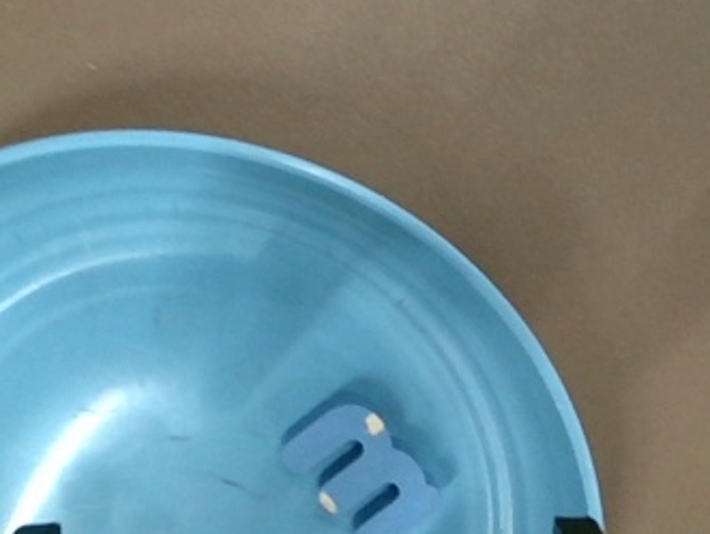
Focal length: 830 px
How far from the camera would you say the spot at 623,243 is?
roughly 196mm
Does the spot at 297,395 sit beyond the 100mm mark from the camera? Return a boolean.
true
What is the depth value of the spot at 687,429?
roughly 206mm
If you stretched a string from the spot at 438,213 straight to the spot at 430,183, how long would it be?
roughly 7mm
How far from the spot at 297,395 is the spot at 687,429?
roughly 97mm
